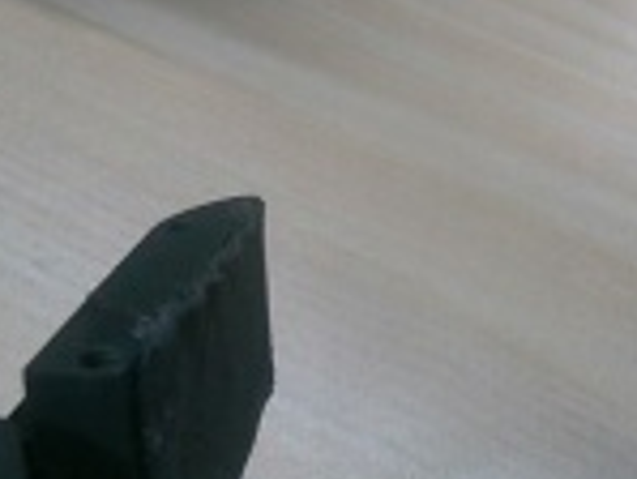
> Guess how far the surface at (x=352, y=344) is from the lens. Don't use digits.
fourteen centimetres
> Measure the straight-line distance from the surface at (x=352, y=344) to the surface at (x=485, y=160). Don't use digits.
four centimetres
> Which lies at the greater depth: the surface at (x=309, y=412) or the surface at (x=557, y=134)?
the surface at (x=557, y=134)
> Looking at this photo, is the surface at (x=485, y=369) farther from the camera than the surface at (x=485, y=160)? Reply YES or NO.
NO
> How far off is the surface at (x=634, y=126) from whoever took this picture? Don't use digits.
sixteen centimetres
> Give me the depth of the surface at (x=583, y=177). Don't use digits.
sixteen centimetres
> Q: distance between the surface at (x=309, y=412) and the surface at (x=634, y=126)? Don't use digits.
eight centimetres
> Not the pixel distance, the real one: how far is the surface at (x=485, y=369) from the surface at (x=557, y=134)? Don't use digits.
five centimetres
